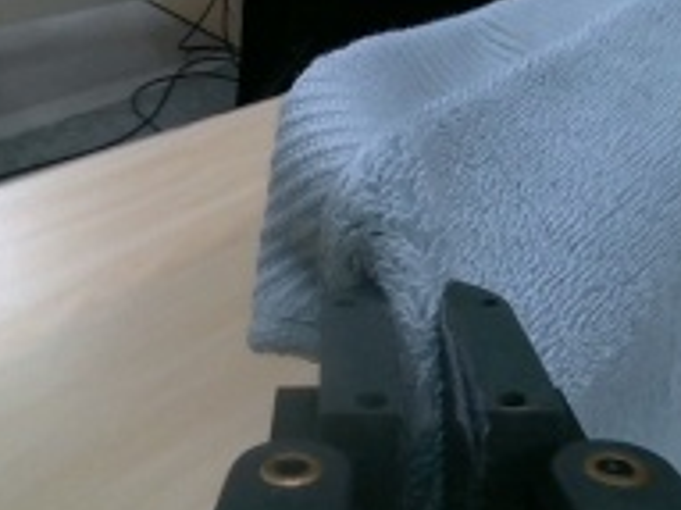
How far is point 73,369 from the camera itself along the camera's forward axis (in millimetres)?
337

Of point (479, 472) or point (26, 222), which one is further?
point (26, 222)

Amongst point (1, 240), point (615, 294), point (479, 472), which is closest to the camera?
point (479, 472)

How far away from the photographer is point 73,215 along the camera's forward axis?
1.383 feet

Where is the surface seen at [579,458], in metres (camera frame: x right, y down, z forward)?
(0.023, 0.019, 0.073)

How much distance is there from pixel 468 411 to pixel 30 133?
1.77m

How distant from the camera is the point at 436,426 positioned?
0.329ft

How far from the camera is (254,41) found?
1.56 meters

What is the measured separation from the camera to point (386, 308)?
0.358 feet

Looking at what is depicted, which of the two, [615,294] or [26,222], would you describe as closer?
[615,294]

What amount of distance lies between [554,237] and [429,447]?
0.08 metres

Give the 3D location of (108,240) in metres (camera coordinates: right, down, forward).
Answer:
(-0.123, -0.007, 0.410)

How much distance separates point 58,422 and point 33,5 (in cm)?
146.3

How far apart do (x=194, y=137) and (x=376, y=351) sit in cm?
43.6

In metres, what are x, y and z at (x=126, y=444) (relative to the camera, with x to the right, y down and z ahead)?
(-0.087, 0.077, 0.310)

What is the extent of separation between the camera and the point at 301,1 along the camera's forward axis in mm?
1484

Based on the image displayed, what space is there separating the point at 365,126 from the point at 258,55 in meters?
1.48

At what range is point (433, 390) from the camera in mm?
104

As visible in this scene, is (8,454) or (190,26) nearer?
(8,454)

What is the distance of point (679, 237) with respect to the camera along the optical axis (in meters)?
0.18

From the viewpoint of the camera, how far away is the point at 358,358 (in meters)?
0.09

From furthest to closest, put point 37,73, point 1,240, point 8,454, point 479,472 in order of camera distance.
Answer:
1. point 37,73
2. point 1,240
3. point 8,454
4. point 479,472

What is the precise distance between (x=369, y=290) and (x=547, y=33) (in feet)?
0.35
